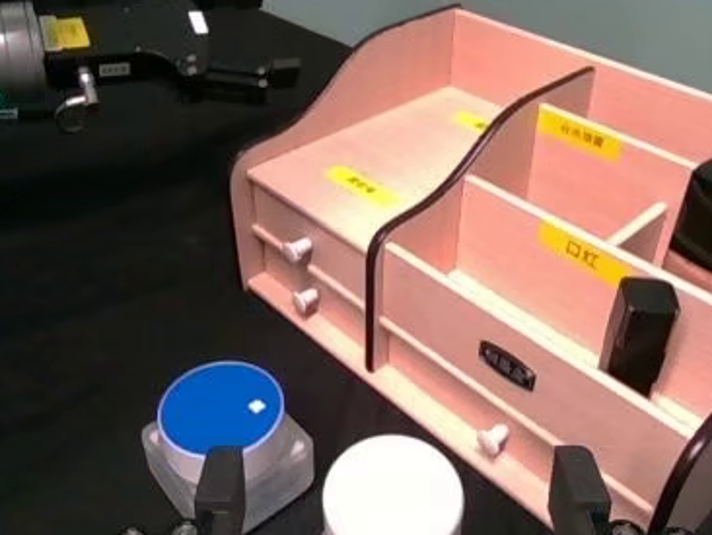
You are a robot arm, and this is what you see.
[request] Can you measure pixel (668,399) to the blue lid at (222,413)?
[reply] 19.7 cm or so.
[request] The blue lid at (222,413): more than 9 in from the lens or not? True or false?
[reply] True.
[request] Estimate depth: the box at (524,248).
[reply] 37.4 cm from the camera.
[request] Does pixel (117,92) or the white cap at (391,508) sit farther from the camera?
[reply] Pixel (117,92) is further.
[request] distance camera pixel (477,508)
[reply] The depth is 35.7 cm.
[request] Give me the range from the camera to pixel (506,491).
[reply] 36.2 cm or so.
